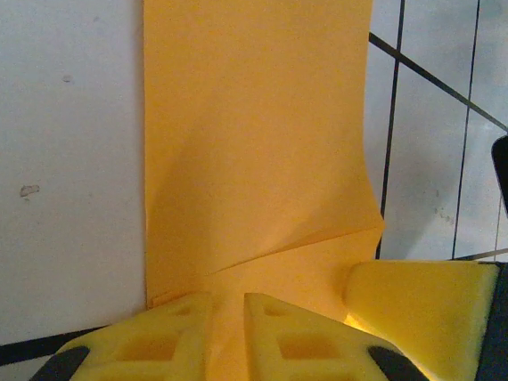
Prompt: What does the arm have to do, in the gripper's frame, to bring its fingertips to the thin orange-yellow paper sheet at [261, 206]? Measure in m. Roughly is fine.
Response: 0.01 m to the right; 0.02 m up; 0.02 m forward.

